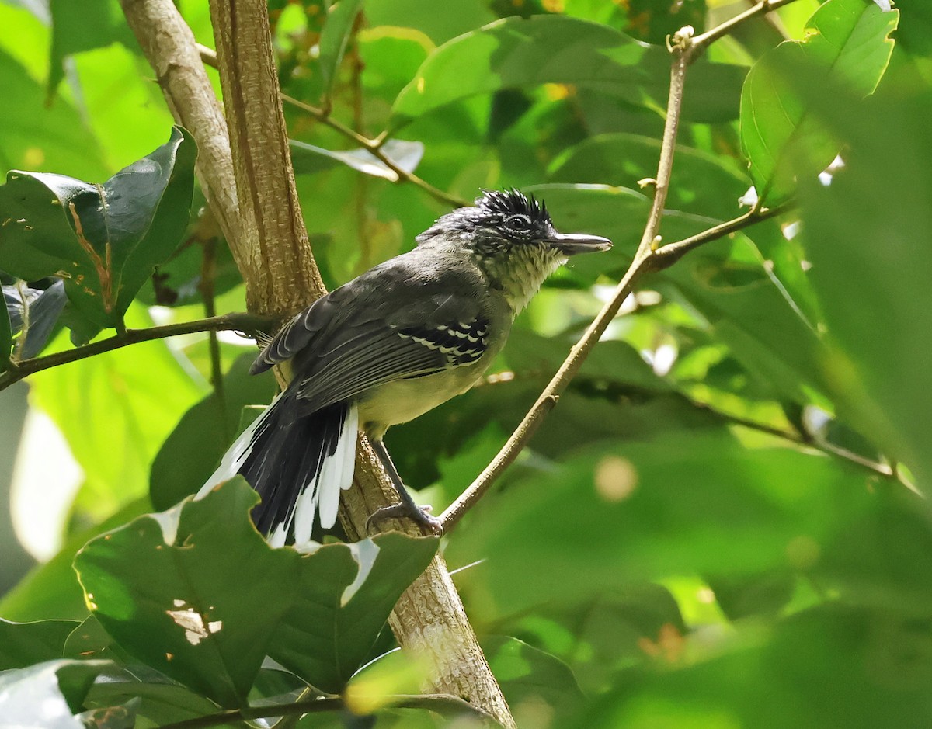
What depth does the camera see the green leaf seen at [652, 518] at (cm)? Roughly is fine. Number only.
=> 43
